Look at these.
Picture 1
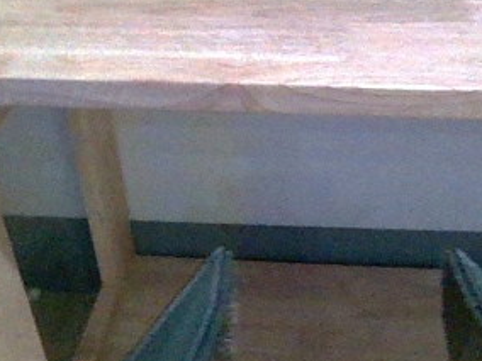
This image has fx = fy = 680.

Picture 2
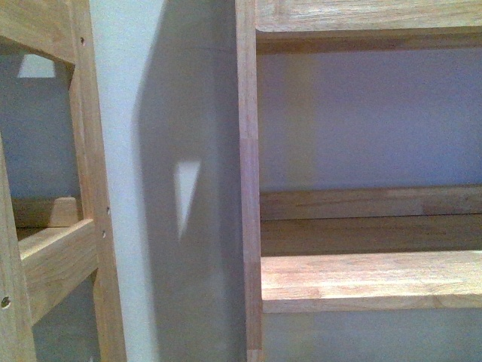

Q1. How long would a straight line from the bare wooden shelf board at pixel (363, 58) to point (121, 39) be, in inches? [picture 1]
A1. 5.0

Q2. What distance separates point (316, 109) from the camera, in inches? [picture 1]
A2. 12.4

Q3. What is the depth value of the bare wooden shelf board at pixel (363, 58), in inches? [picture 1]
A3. 12.7

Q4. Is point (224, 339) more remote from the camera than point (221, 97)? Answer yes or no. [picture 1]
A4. no

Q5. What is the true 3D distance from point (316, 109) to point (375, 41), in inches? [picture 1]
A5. 2.1

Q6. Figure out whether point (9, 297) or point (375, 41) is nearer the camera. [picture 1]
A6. point (375, 41)

